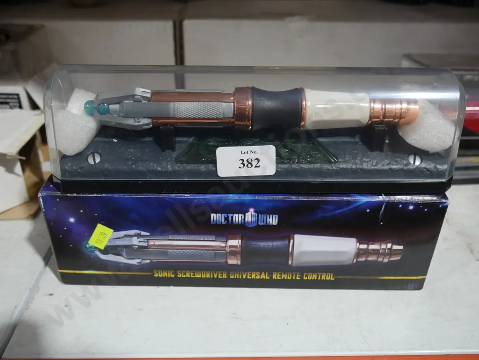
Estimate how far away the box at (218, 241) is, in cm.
33.6
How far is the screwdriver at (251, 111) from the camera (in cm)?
29.4
